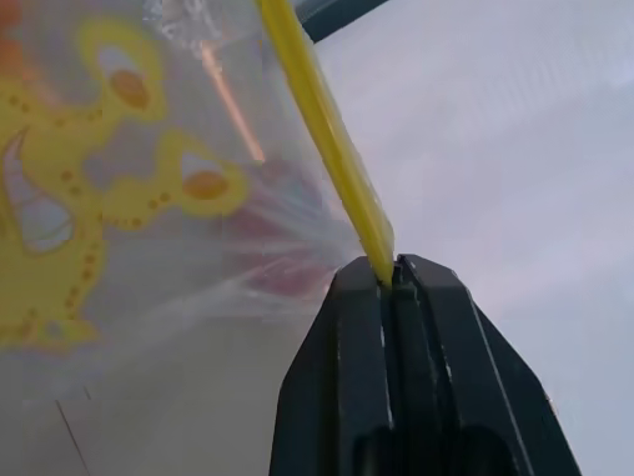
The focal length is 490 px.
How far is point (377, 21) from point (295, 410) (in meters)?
0.754

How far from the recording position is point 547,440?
59 mm

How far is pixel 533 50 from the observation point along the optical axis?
0.637 meters

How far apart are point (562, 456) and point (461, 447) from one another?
12 millimetres

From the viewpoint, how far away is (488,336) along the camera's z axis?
0.070 m

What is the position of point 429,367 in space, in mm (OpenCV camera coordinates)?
(15, 18, 68)

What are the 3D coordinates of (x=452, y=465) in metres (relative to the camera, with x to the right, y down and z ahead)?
(0.017, 0.028, 0.061)

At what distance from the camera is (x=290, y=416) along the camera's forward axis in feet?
0.209

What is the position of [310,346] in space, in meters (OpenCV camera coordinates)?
(-0.001, 0.016, 0.072)

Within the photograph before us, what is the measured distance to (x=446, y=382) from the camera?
0.065 m

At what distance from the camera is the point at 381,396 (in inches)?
2.45

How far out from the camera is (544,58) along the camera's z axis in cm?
63.2

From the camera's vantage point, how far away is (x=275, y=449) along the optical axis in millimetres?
61

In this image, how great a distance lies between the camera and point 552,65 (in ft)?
2.062
